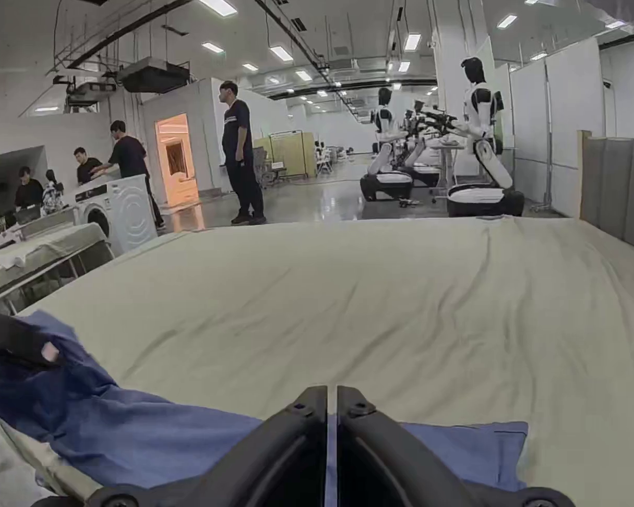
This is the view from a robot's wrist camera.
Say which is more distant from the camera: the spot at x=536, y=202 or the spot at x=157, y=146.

The spot at x=157, y=146

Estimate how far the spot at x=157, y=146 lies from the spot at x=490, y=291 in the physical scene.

877 centimetres

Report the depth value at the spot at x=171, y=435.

27 centimetres

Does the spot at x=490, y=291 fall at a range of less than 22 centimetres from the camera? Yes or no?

No

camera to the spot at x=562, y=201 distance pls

243 centimetres

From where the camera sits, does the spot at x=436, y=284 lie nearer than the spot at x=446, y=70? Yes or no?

Yes

